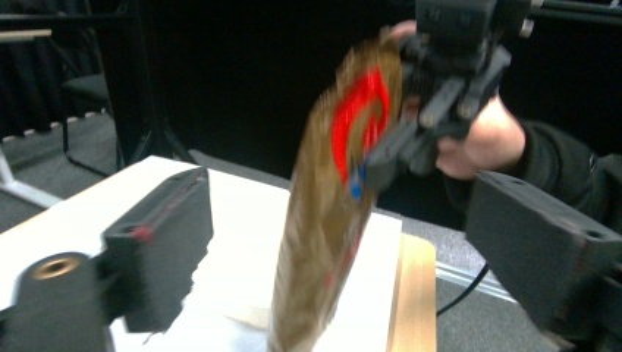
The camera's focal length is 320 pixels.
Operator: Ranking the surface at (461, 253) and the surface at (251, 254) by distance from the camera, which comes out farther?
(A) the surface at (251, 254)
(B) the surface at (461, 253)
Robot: (B)
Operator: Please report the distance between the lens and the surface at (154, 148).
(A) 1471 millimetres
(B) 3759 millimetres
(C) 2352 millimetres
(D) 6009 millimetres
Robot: (A)
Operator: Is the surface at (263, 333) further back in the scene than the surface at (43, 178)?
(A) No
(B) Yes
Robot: (A)
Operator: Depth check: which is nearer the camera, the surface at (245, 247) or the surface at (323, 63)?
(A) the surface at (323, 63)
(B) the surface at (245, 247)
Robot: (B)
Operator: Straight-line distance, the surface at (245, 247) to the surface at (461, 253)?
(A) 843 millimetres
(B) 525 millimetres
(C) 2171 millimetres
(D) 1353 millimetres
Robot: (D)
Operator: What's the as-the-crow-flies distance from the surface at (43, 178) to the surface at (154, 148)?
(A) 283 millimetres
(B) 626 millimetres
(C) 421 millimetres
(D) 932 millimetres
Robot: (B)
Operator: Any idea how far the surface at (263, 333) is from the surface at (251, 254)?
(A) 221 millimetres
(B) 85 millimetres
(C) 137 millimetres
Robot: (B)
